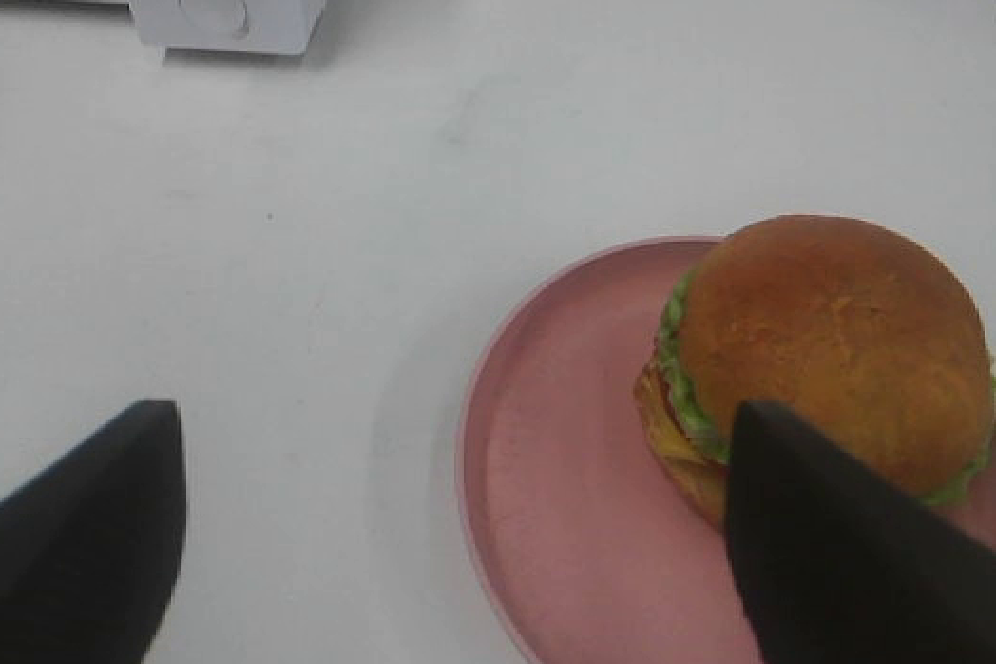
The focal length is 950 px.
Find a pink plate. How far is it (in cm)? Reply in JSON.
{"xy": [555, 484], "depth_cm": 36.7}
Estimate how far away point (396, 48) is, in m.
0.549
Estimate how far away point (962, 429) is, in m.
0.270
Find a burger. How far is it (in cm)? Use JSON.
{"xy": [822, 341], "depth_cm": 28.4}
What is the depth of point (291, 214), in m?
0.468
